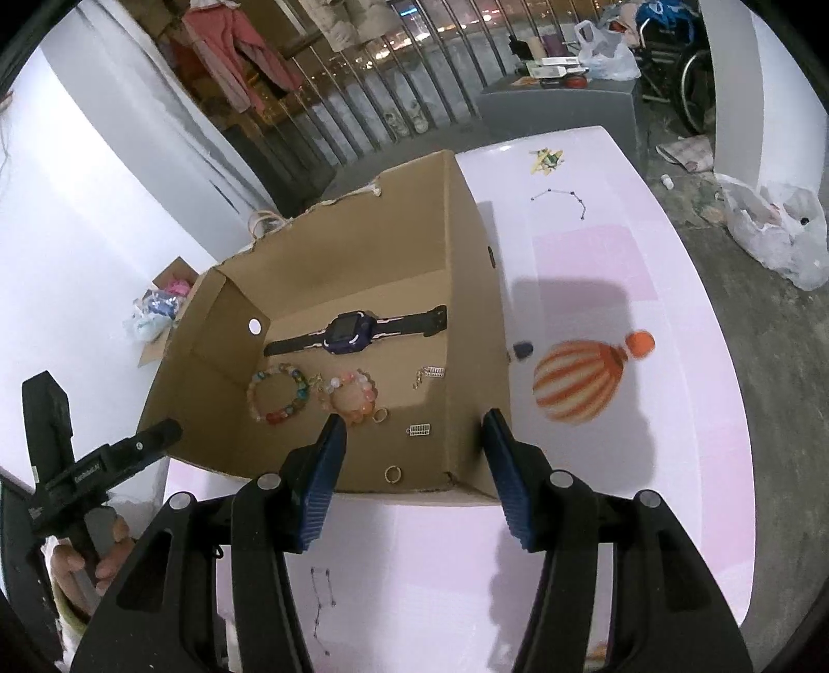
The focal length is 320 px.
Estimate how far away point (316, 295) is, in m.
0.333
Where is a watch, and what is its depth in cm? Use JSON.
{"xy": [349, 333], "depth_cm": 27.7}
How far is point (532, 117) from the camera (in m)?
0.778
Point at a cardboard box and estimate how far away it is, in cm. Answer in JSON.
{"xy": [410, 248], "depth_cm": 27.4}
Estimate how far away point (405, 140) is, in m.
1.918
